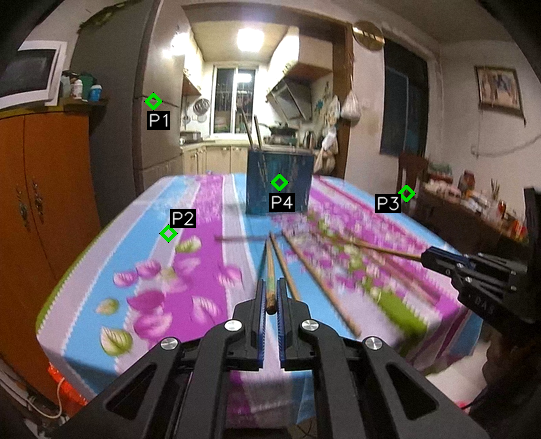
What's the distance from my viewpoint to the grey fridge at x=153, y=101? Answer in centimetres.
The grey fridge at x=153, y=101 has a depth from the camera of 75.0 centimetres.
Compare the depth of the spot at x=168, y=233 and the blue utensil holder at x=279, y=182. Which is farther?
Between the spot at x=168, y=233 and the blue utensil holder at x=279, y=182, the one lying at greater depth is the blue utensil holder at x=279, y=182.
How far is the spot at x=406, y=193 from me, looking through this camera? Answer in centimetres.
The spot at x=406, y=193 lies at roughly 180.2 centimetres from the camera.
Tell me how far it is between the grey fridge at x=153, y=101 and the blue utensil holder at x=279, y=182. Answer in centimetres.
Taking depth into account, the grey fridge at x=153, y=101 and the blue utensil holder at x=279, y=182 are 85.7 centimetres apart.
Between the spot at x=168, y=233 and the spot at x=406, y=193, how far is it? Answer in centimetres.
The segment joining the spot at x=406, y=193 and the spot at x=168, y=233 has a length of 219.4 centimetres.
